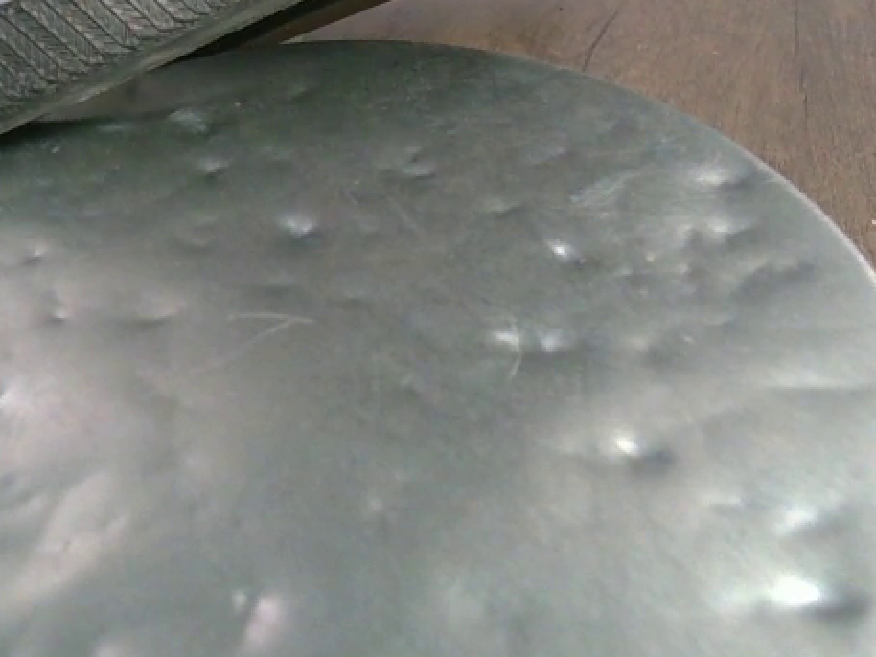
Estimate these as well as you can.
(1) lateral/vertical alignment correction for the round silver lid
Solution: Right: 3 mm and up: 39 mm
